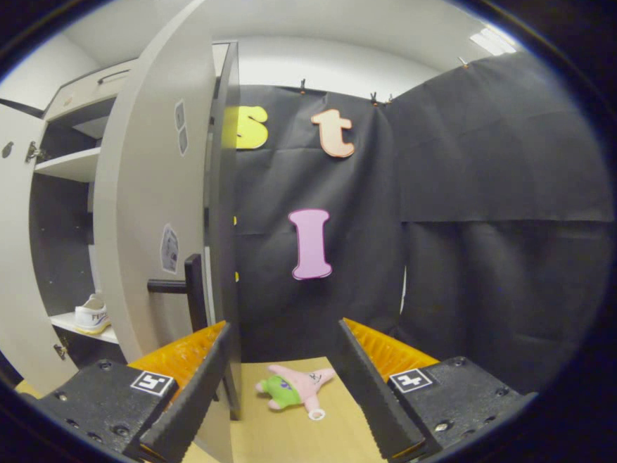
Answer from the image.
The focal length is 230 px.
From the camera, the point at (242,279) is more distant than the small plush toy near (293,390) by 14.9in.
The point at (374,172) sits 38.0in from the camera.
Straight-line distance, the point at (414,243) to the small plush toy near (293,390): 31.0in.
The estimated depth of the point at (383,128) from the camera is 37.6in.
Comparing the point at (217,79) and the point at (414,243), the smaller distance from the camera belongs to the point at (217,79).
